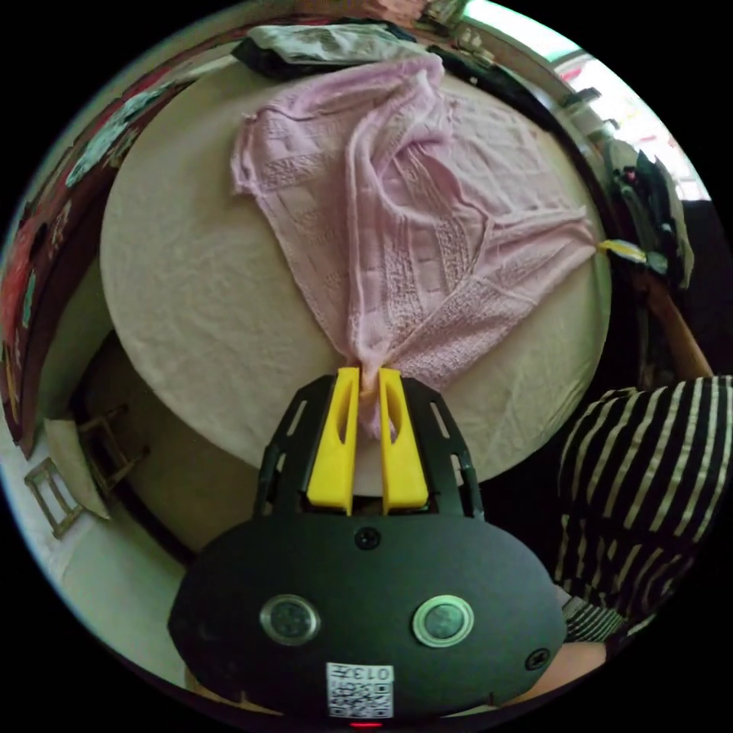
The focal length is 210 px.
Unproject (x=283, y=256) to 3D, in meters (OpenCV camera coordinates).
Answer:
(-0.069, -0.092, 0.149)

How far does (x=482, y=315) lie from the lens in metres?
0.201

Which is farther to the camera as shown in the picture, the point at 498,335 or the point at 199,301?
the point at 498,335

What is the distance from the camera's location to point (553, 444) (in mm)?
270

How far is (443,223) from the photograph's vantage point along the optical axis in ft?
0.579

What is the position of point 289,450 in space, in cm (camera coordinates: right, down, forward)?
(-3.1, 2.9, 7.4)

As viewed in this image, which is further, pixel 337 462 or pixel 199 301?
pixel 199 301

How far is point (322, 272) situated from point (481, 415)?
21.6 centimetres

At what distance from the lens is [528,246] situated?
0.658ft

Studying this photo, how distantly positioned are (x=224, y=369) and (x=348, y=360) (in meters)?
0.103

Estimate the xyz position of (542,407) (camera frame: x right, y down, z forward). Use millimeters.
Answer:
(254, 51, 252)

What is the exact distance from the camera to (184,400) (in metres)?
0.145

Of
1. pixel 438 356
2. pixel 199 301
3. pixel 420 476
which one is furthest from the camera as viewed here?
pixel 438 356

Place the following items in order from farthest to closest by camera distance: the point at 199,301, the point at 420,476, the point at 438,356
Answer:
the point at 438,356 → the point at 199,301 → the point at 420,476

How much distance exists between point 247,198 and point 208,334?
0.406ft

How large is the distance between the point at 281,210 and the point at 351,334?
0.403ft

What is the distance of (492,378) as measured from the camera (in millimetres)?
215

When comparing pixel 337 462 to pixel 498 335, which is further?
pixel 498 335

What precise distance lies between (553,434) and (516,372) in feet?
0.605

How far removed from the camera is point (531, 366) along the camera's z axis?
23.1 cm

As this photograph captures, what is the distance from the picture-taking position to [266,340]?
15.6cm

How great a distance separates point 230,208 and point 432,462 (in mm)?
234

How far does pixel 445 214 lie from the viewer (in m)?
0.173
